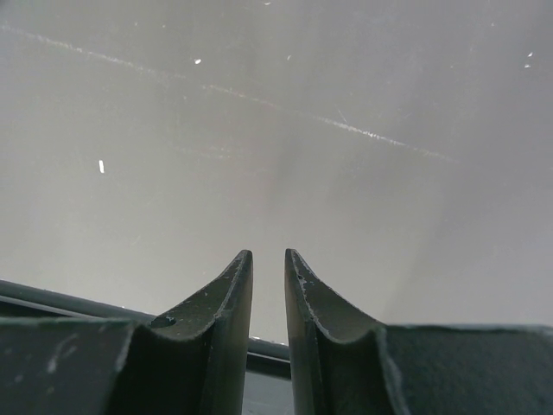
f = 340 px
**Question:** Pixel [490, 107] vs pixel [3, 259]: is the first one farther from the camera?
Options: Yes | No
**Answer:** No

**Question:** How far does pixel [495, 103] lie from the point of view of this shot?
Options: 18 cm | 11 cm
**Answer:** 18 cm

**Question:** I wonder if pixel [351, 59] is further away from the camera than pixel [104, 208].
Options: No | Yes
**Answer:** No

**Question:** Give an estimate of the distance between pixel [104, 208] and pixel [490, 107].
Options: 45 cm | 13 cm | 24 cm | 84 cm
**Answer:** 24 cm

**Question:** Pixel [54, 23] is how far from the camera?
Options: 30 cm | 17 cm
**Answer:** 17 cm

